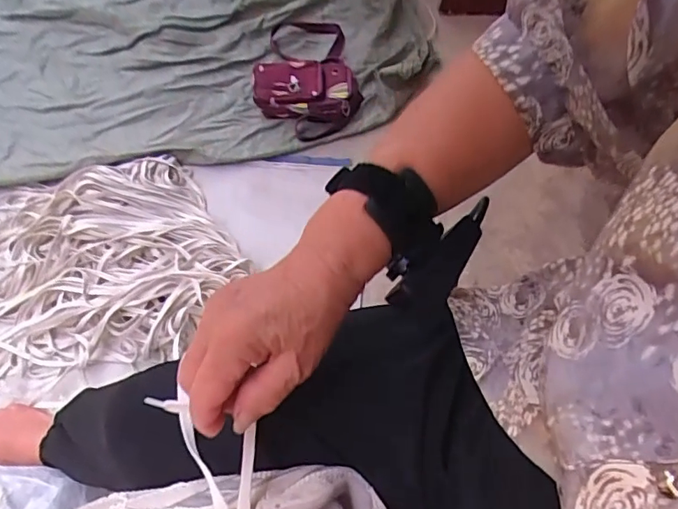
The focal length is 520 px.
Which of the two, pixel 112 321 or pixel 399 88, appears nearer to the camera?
pixel 112 321

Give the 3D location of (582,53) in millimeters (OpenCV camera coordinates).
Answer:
(125, -103, 269)

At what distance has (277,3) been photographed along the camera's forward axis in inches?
46.60

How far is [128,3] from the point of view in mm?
1135

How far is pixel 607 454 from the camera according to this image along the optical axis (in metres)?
0.195

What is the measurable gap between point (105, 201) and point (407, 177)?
690mm

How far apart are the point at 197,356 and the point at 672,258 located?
228 millimetres

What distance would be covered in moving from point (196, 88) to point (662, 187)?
964 millimetres

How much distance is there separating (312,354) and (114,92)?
923 millimetres

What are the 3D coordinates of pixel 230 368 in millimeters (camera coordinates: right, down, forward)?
(-57, 60, 274)

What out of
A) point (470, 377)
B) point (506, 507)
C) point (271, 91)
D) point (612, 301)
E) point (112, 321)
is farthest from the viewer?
point (271, 91)

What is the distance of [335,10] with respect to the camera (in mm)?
1217

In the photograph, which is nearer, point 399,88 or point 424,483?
point 424,483

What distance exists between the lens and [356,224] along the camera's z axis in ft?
0.941

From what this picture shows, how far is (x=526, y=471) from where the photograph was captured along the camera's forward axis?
265mm

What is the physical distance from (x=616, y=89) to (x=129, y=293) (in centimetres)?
68.3

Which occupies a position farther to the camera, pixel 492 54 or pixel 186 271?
pixel 186 271

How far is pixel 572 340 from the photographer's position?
0.244 meters

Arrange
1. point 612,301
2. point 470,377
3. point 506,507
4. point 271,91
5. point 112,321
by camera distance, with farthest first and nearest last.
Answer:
point 271,91 → point 112,321 → point 470,377 → point 506,507 → point 612,301

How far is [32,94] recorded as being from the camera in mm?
1014

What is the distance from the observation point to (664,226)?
201 mm

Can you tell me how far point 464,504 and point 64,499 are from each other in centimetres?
43.3

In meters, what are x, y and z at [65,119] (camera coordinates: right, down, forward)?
(-0.509, -0.250, 0.972)
